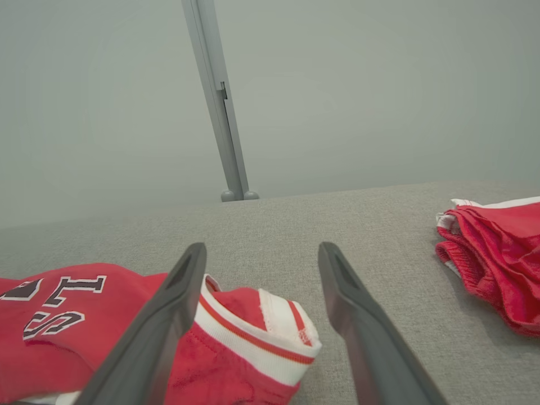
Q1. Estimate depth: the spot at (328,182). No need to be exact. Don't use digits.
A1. Seventy-one centimetres.

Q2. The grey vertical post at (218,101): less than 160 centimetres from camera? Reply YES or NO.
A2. YES.

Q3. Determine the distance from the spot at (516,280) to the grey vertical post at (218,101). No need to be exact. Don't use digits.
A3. Sixty-two centimetres.

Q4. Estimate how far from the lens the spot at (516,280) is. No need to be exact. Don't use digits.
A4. Eighteen centimetres.

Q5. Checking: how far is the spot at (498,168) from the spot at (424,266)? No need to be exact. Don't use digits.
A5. Fifty-seven centimetres.

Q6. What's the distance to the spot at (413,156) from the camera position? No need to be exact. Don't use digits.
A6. Sixty-six centimetres.

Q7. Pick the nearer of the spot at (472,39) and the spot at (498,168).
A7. The spot at (472,39).

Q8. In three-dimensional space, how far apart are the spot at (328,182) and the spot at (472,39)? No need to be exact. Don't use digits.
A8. Thirty-eight centimetres.

